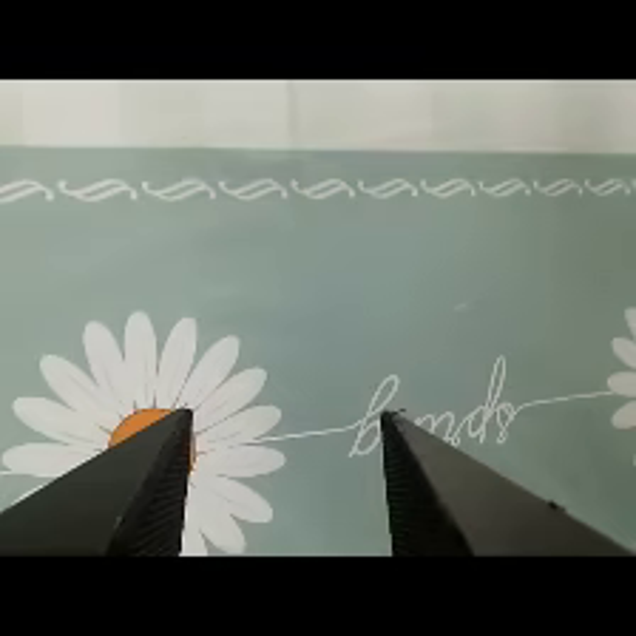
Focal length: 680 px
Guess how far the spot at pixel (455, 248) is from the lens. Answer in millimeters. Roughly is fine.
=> 351 millimeters
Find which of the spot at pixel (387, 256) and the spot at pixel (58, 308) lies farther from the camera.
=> the spot at pixel (387, 256)
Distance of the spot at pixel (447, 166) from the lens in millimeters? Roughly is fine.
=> 351 millimeters
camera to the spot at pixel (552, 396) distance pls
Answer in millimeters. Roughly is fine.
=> 369 millimeters
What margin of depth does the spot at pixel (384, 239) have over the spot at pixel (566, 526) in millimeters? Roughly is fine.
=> 262 millimeters
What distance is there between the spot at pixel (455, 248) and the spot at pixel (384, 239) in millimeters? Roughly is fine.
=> 41 millimeters
